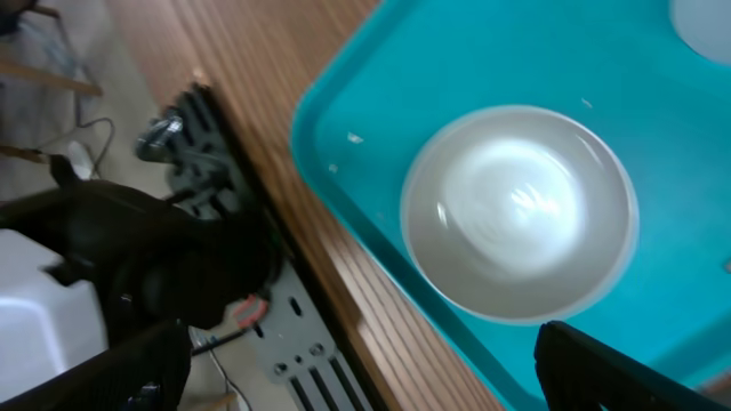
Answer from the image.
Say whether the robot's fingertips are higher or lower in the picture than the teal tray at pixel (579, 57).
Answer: Lower.
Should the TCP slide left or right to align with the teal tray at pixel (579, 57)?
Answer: right
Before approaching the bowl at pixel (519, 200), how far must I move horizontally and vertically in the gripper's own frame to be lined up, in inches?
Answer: 4.0 right; 1.1 down
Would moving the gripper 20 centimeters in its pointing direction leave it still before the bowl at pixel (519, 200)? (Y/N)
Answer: N.
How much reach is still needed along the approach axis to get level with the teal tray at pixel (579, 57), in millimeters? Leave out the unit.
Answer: 177
